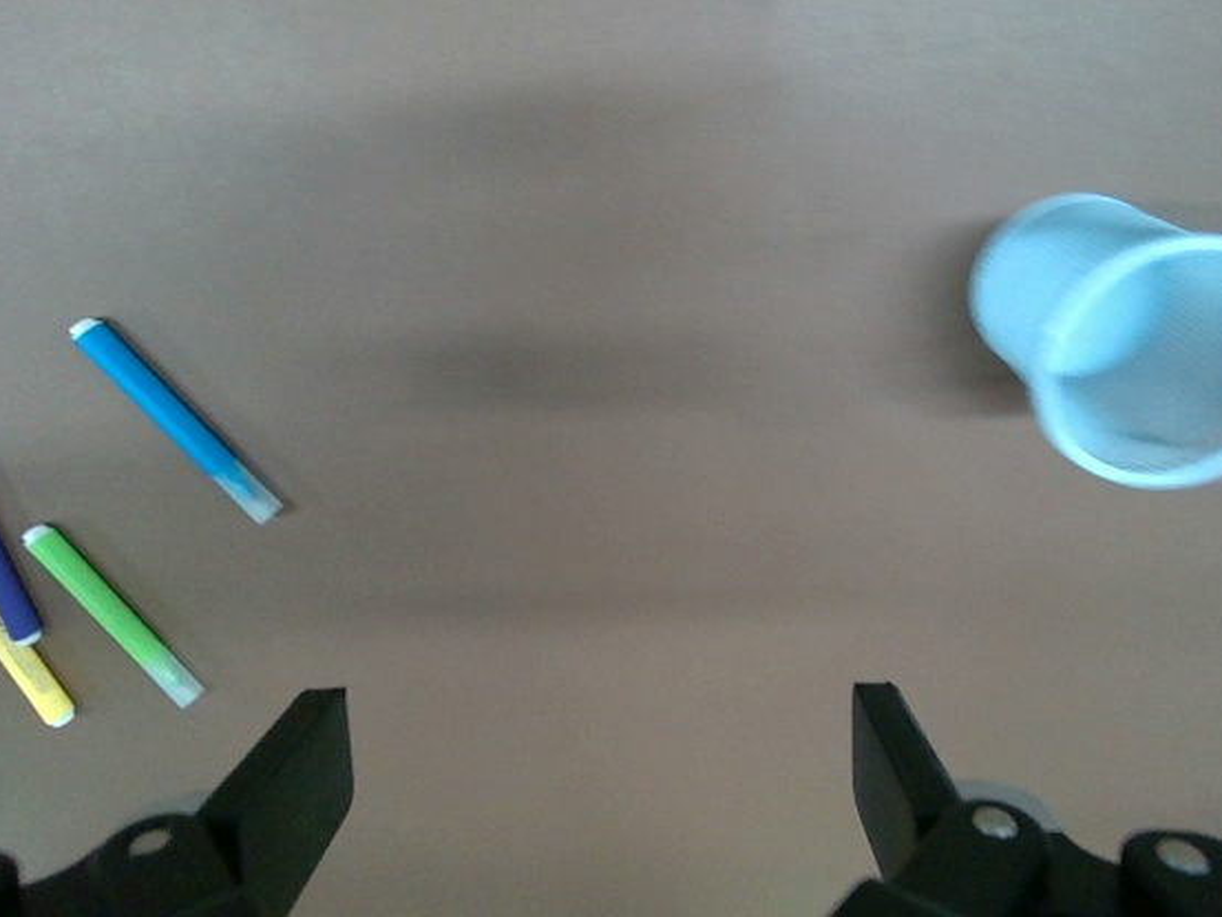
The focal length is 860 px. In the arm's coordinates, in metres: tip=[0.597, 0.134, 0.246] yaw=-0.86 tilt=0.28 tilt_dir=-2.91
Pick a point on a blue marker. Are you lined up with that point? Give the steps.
Blue marker: pixel (107, 348)
Going straight down, the gripper lands at: (700, 329)
Offset right in the picture ~ -0.290 m
Offset up in the picture ~ -0.012 m
Picture right, in the arm's axes = (cos(yaw), sin(yaw)) = (cos(-0.86), sin(-0.86)) = (0.652, -0.758)
Picture up, in the arm's axes = (-sin(yaw), cos(yaw)) = (0.758, 0.652)
Move = offset right * picture right + offset up * picture up = -0.290 * (0.652, -0.758) + (-0.012) * (0.758, 0.652) = (-0.198, 0.212) m
New position = tip + move = (0.597, 0.134) + (-0.198, 0.212) = (0.399, 0.346) m
Distance to move = sqrt((-0.198)**2 + 0.212**2) = 0.290 m
Lined up (within 0.02 m)? 0.290 >= 0.02, so no
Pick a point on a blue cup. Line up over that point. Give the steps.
Blue cup: pixel (1167, 348)
Going straight down, the gripper lands at: (700, 329)
Offset right in the picture ~ 0.196 m
Offset up in the picture ~ 0.004 m
Picture right, in the arm's axes = (cos(yaw), sin(yaw)) = (cos(-0.86), sin(-0.86)) = (0.652, -0.758)
Picture up, in the arm's axes = (-sin(yaw), cos(yaw)) = (0.758, 0.652)
Move = offset right * picture right + offset up * picture up = 0.196 * (0.652, -0.758) + 0.004 * (0.758, 0.652) = (0.131, -0.146) m
New position = tip + move = (0.597, 0.134) + (0.131, -0.146) = (0.728, -0.012) m
Distance to move = sqrt(0.131**2 + (-0.146)**2) = 0.196 m
Lined up before moving (within 0.02 m)? 0.196 >= 0.02, so no
